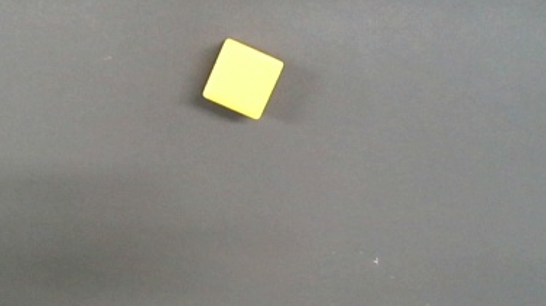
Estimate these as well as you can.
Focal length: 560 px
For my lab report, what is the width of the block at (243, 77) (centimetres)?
About 5 centimetres.
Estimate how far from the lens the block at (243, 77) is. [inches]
About 18 inches.
